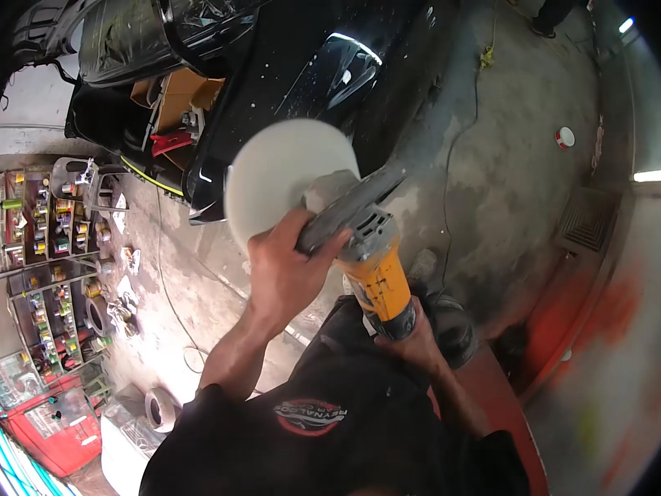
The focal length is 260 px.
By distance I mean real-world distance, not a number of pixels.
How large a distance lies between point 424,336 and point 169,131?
1.181 m

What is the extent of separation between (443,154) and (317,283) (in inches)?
49.52

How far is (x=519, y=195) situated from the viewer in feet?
3.575

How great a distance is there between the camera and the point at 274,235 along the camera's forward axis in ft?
0.728

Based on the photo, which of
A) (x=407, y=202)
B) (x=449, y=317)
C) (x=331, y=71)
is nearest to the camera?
(x=331, y=71)

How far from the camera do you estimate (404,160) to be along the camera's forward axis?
1.287 meters

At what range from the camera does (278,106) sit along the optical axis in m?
0.333

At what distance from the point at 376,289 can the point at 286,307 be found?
0.153m

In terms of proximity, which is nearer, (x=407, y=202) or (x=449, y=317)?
(x=449, y=317)

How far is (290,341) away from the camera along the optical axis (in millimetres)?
1613

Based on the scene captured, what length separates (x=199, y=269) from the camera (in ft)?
5.465

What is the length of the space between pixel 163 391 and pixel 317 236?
3740mm

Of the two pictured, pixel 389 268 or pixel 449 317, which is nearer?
pixel 389 268

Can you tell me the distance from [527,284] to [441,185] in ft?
2.639

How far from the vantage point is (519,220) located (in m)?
1.118

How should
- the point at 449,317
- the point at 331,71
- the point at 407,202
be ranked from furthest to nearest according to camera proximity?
the point at 407,202 → the point at 449,317 → the point at 331,71

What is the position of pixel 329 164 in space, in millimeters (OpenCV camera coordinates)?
(-1, -131, 384)

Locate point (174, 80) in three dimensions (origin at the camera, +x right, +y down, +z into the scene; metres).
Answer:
(-0.605, -0.669, 0.700)

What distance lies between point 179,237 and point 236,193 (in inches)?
68.13

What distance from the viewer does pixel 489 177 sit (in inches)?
44.55

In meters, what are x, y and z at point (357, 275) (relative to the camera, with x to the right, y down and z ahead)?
(0.036, 0.036, 0.337)

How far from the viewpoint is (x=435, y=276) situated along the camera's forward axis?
1223 mm
